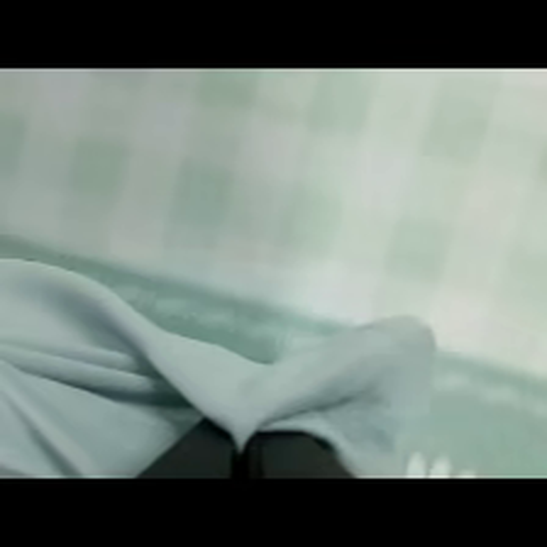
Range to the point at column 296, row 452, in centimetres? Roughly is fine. 15 cm
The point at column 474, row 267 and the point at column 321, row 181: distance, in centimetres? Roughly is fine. 12 cm
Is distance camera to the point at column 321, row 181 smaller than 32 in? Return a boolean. true
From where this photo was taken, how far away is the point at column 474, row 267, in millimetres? 397 mm
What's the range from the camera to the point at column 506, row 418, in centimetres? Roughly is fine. 41 cm
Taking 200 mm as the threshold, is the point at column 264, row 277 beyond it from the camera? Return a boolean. true
